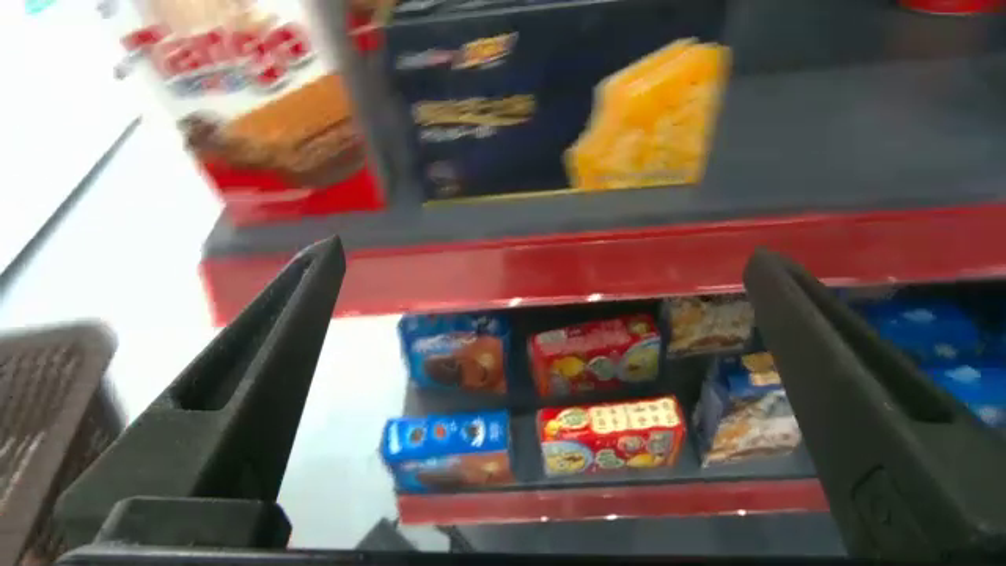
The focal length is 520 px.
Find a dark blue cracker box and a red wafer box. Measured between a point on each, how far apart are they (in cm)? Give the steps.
Dark blue cracker box: pixel (497, 63), depth ≈ 23.3 cm
Red wafer box: pixel (599, 437), depth ≈ 56.9 cm
Offset in the image plane ≈ 28.6 cm
Depth offset = 56.9 − 23.3 = 33.6 cm
Straight-line distance = √(offset in the image plane² + depth offset²) = √(28.6² + 33.6²) = 44.1 cm
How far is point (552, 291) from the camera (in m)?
0.293
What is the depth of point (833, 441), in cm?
9.0
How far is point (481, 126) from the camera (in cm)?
25.7
